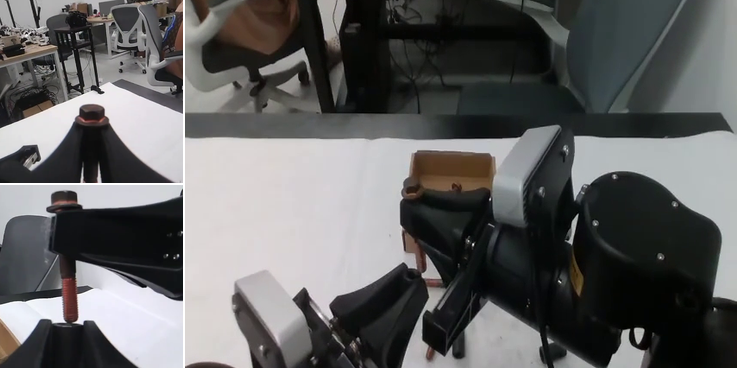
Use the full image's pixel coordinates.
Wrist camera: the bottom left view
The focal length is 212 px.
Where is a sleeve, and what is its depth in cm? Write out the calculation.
Pixel: (65, 359)
Opposite edges: (51, 357), (81, 358)
Apparent size = √((81 − 51)² + (358 − 357)²) = 30 px
Real size ≈ 1.5 cm
Distance = focal length × real size / apparent size = 212 × 1.5 / 30 = 10.6 cm
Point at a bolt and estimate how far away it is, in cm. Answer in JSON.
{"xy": [68, 298], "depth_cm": 12.2}
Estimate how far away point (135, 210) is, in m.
0.109
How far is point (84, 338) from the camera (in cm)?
10.3
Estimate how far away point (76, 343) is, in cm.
10.6
